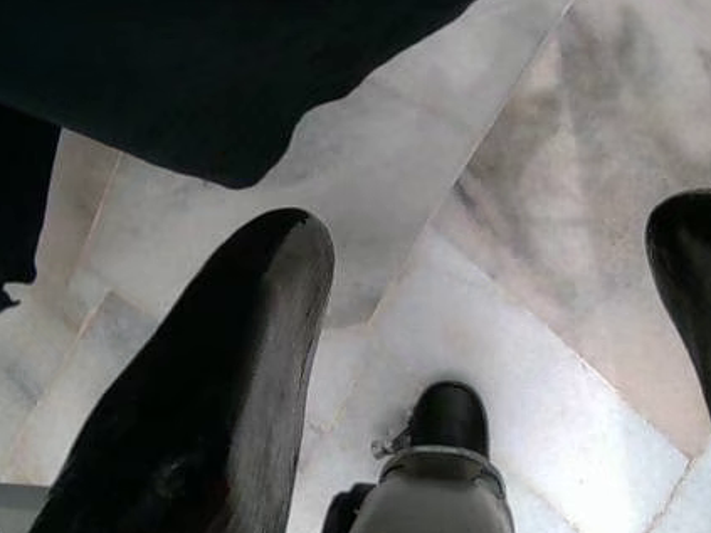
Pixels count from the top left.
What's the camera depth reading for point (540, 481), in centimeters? Roughly 61.8 cm.
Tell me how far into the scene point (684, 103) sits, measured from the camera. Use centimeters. Approximately 61.2 cm.
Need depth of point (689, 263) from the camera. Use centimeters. Around 8.9 cm.
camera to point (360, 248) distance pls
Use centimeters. The depth is 65.4 cm.
